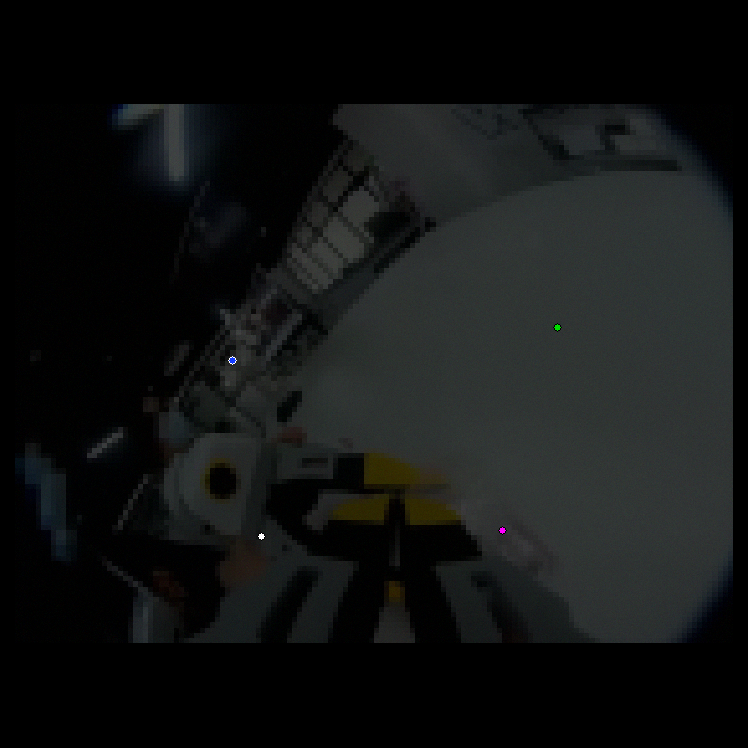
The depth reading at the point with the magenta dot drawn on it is 11.2 centimetres.
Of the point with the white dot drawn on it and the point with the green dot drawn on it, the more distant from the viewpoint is the point with the green dot drawn on it.
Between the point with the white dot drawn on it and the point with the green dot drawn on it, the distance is 31.5 centimetres.
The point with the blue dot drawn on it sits 482.8 centimetres from the camera.
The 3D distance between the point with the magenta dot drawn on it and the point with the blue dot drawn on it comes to 577.7 centimetres.
